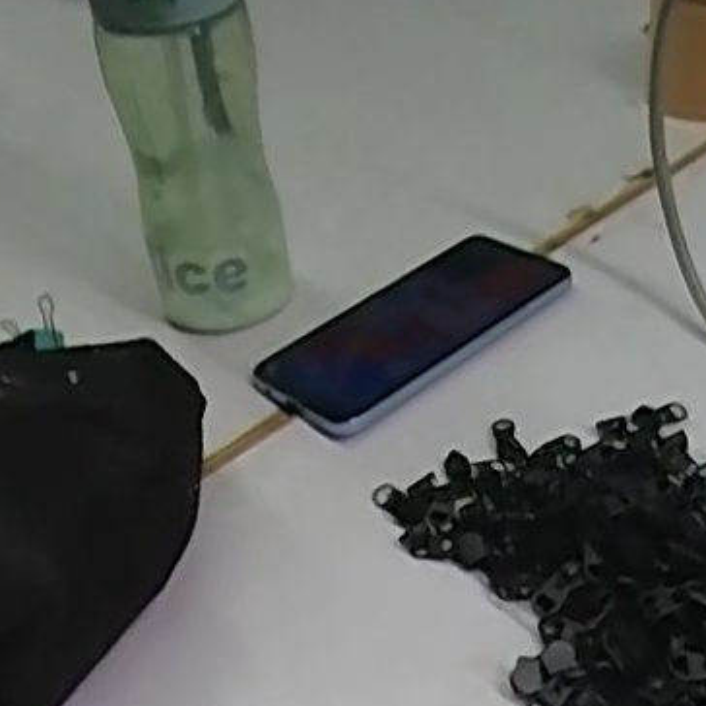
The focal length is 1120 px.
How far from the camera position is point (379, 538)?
463 millimetres

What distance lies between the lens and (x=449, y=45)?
3.142ft

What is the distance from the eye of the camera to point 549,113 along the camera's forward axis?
38.96 inches

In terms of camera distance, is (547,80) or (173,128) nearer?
(173,128)

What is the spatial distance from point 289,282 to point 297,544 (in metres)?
0.209

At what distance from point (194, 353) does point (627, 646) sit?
275 millimetres

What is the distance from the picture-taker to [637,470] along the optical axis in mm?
465

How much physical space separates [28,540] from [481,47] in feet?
2.274

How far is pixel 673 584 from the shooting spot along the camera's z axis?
0.404m

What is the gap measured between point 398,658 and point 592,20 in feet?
2.236

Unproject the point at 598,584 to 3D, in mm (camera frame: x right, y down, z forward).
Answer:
(91, 86, 413)

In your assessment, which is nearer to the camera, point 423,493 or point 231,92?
point 423,493

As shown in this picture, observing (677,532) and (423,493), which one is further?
(423,493)

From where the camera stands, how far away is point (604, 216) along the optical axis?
645 mm

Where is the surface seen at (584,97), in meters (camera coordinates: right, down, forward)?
(0.208, -0.229, 0.996)

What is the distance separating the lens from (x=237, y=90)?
0.584 m

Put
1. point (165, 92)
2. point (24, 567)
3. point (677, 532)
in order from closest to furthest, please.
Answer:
point (24, 567), point (677, 532), point (165, 92)

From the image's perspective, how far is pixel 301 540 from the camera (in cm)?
46.7

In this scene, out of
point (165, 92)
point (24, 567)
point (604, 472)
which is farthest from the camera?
point (165, 92)

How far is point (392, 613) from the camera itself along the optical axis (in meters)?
0.434

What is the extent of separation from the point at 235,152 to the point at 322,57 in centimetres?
38.8

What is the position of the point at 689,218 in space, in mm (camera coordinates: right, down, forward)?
(184, -74, 604)

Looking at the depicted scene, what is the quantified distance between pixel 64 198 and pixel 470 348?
347mm
